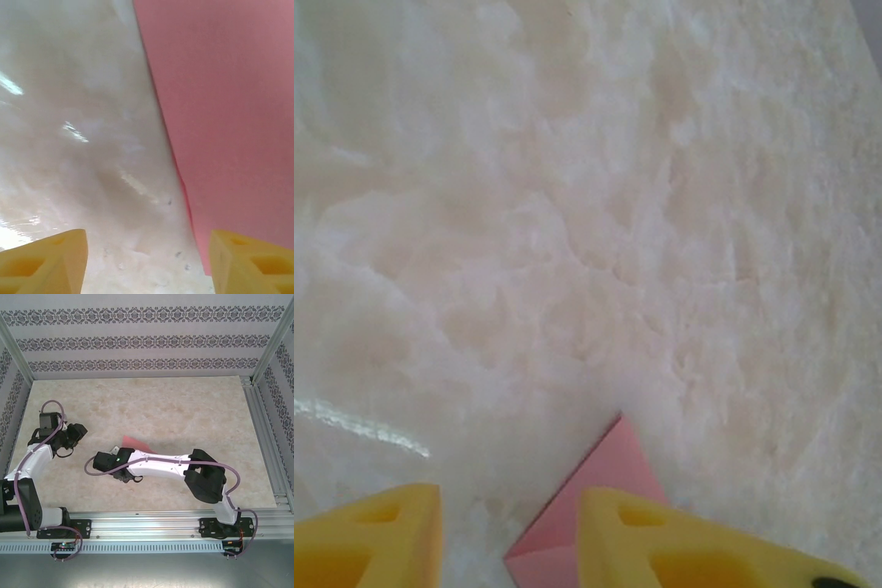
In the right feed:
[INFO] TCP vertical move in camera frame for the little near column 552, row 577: Down
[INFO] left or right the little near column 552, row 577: Right
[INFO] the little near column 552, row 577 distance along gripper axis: 0.12 metres
